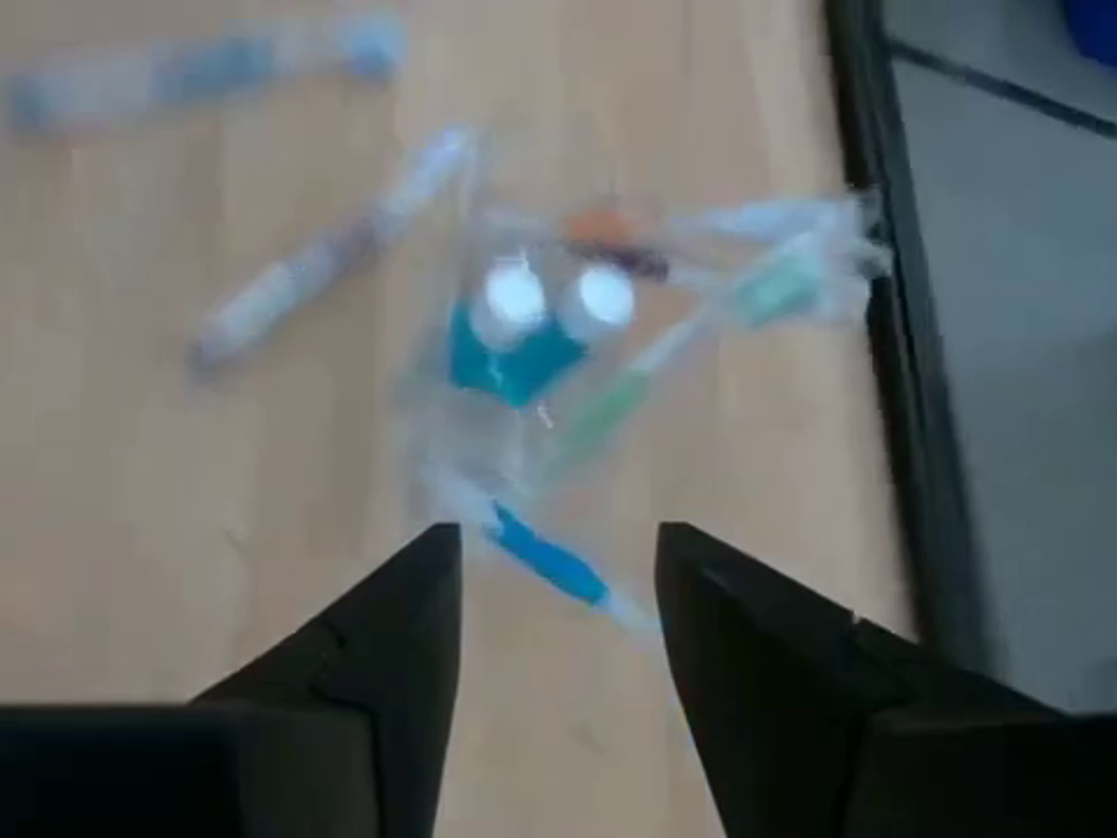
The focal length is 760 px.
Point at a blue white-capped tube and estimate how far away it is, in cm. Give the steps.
Location: (101, 89)
Edge pixels: (6, 104), (406, 42)
Apparent size = √((406 - 6)² + (104 - 42)²) = 405 px
Physical size ≈ 18.7 cm
Depth = focal length × physical size / apparent size = 760 × 18.7 / 405 = 35.1 cm
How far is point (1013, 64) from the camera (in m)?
2.119
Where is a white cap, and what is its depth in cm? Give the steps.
Location: (599, 303)
Edge pixels: (569, 334), (627, 277)
Apparent size = √((627 - 569)² + (334 - 277)²) = 81 px
Physical size ≈ 2.9 cm
Depth = focal length × physical size / apparent size = 760 × 2.9 / 81 = 27.2 cm
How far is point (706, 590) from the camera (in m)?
0.086
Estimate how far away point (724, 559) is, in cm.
9.1
